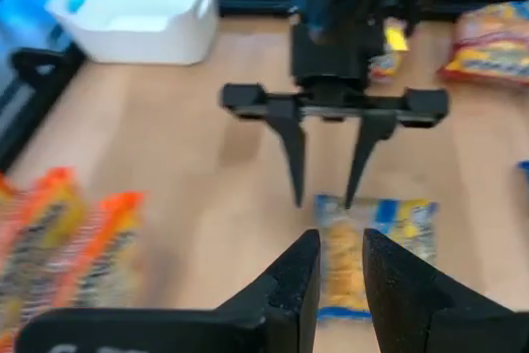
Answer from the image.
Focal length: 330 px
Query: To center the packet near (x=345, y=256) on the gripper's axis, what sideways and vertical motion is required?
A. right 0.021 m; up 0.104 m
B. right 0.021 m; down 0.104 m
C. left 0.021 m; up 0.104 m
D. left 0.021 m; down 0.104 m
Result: B.
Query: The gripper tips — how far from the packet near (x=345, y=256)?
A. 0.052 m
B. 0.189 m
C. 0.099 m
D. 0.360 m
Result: B.
